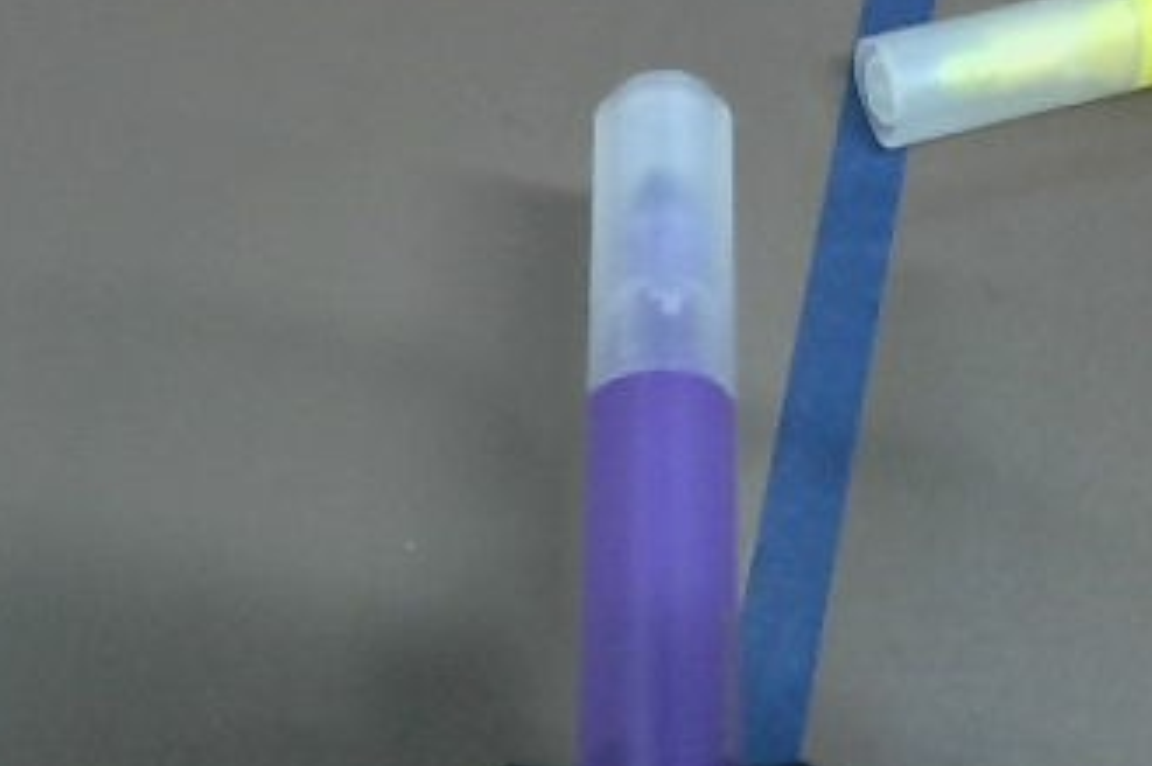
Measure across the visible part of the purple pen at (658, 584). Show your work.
Real span ~ 1.5 cm
Edge pixels: (583, 584), (737, 584)
Apparent span = 737 - 583 = 154 px
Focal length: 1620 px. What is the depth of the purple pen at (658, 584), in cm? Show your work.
Distance = focal length * real span / apparent span = 1620 * 1.5 / 154 = 15.8 cm
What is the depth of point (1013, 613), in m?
0.199
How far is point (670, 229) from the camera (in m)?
0.179
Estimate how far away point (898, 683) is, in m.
0.195
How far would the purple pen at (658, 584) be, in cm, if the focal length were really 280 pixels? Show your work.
Distance = focal length * real span / apparent span = 280 * 1.5 / 154 = 2.7 cm
